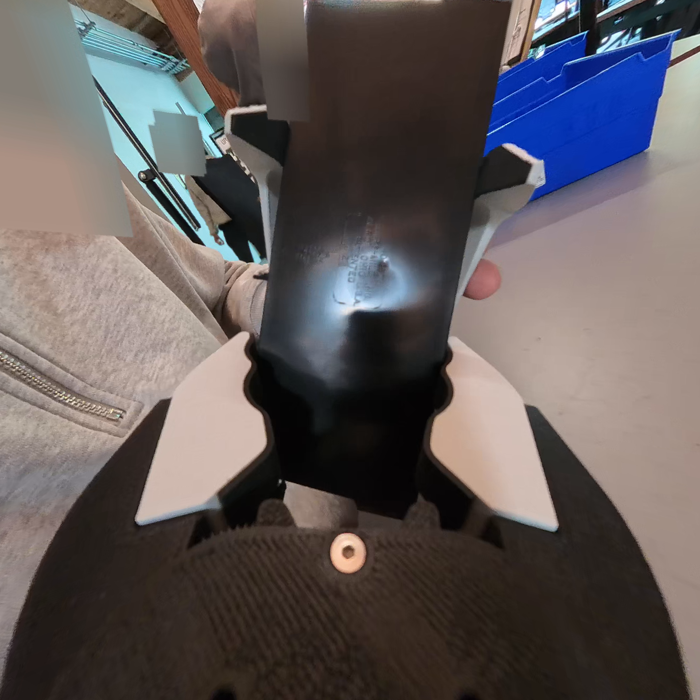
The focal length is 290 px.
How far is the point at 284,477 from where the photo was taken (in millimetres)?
120

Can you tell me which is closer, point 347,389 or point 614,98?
point 347,389

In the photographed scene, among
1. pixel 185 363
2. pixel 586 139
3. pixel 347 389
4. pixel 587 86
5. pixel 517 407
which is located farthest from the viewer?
pixel 586 139

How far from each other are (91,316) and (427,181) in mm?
207

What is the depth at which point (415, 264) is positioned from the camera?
102 millimetres

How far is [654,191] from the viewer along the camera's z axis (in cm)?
28.8

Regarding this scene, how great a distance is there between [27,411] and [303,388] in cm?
13.2

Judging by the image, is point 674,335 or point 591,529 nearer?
point 591,529

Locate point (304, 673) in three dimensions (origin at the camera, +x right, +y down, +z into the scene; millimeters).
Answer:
(-6, 42, 38)

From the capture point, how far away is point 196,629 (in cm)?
4.2

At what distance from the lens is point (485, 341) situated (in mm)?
245

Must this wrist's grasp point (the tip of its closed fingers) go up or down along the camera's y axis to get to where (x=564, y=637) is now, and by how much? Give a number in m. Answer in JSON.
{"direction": "down", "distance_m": 0.048}

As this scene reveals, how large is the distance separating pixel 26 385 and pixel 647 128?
597 mm

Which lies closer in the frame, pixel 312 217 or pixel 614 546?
pixel 614 546

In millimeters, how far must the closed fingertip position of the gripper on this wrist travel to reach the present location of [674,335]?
198

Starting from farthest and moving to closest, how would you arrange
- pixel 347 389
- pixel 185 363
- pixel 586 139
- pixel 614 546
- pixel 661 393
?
1. pixel 586 139
2. pixel 185 363
3. pixel 661 393
4. pixel 347 389
5. pixel 614 546

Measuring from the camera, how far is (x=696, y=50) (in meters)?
0.531

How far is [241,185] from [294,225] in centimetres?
124.4

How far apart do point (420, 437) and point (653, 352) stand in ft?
0.557

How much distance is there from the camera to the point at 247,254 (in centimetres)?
129.0

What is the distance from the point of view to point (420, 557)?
5.0cm

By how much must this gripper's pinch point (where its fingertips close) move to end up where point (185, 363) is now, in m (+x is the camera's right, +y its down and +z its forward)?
(-0.125, 0.017, 0.077)

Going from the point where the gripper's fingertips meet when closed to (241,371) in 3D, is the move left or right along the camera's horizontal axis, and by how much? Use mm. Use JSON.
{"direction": "left", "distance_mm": 36}

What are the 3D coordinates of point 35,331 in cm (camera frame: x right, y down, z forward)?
(-16.5, -1.0, 15.4)

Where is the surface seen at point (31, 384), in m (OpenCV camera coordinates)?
(-0.154, 0.017, 0.142)

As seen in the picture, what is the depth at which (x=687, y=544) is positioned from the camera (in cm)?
11.5

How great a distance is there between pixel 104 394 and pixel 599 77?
0.522 m
